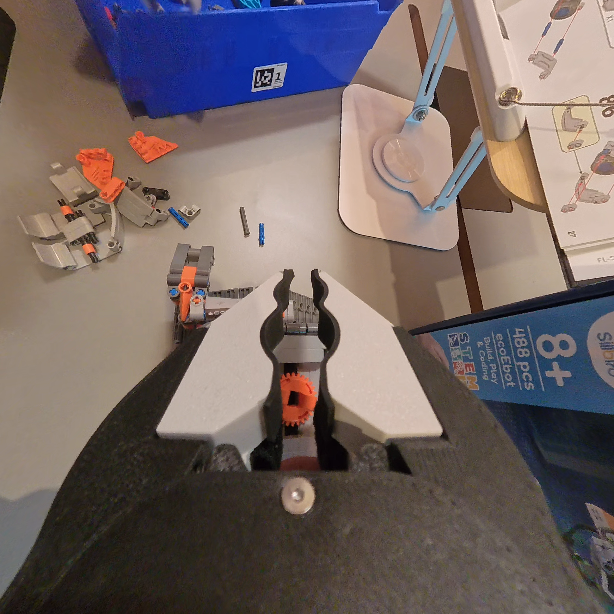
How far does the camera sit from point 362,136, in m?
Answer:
about 0.365 metres
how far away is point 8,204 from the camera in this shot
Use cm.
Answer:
about 24.0 centimetres
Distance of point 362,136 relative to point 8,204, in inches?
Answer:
about 14.9 inches
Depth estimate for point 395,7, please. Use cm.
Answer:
about 29.4 centimetres
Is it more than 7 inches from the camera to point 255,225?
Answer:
yes
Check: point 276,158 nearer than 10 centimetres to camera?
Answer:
no
